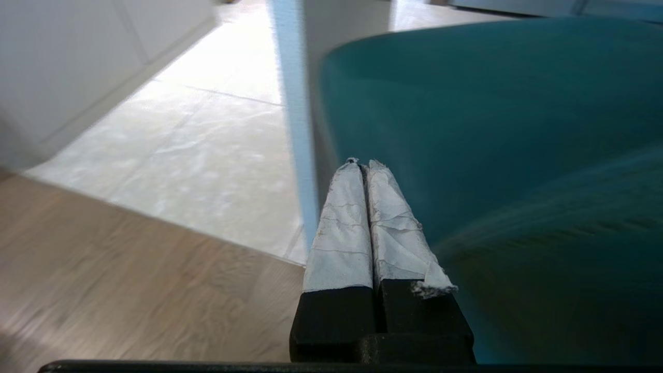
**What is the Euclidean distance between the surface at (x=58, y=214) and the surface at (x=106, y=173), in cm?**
around 18.3 centimetres

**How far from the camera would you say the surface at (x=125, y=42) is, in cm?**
around 129.9 centimetres

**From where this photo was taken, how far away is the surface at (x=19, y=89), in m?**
around 1.032 metres

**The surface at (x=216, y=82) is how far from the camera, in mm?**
around 1431 millimetres

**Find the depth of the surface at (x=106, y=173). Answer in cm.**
around 110.8 centimetres

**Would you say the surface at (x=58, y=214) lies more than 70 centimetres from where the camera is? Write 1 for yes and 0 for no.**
1

